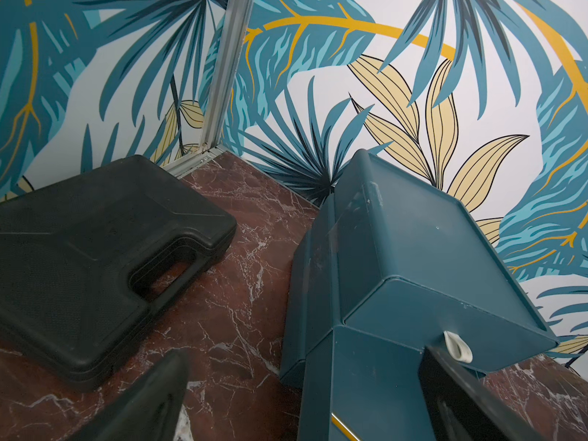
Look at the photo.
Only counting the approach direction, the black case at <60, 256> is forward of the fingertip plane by 13.4 cm.
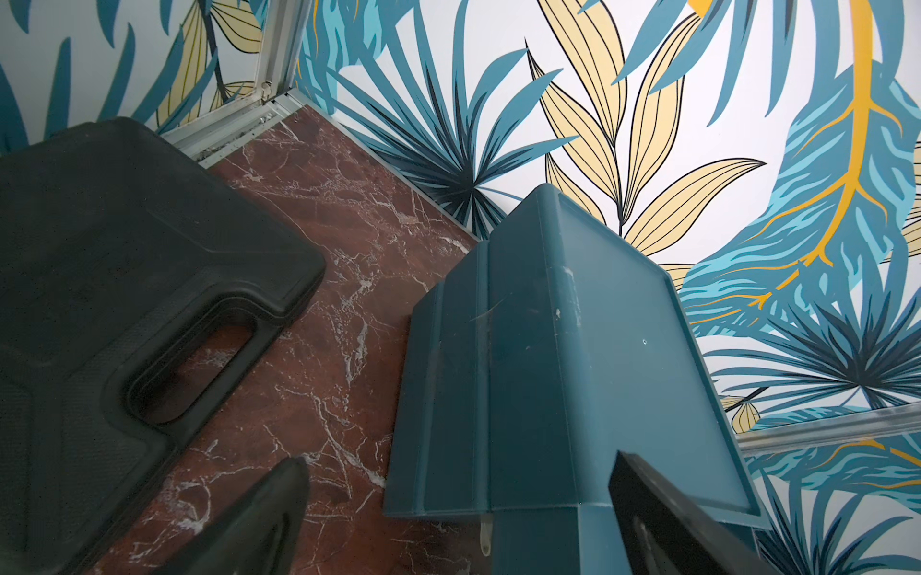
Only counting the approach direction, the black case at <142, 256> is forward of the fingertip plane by 13.7 cm.
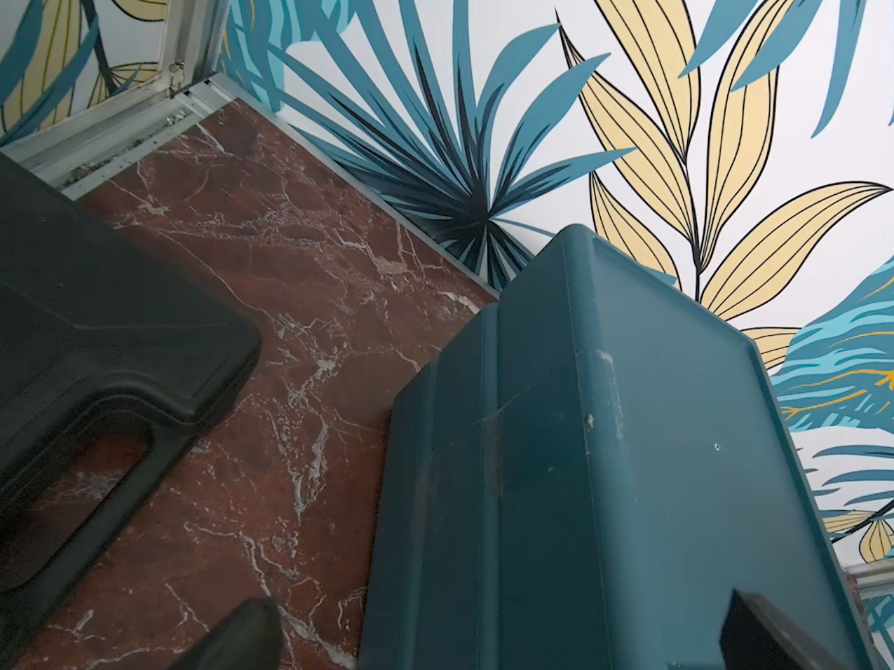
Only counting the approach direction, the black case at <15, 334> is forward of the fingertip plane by 13.4 cm.
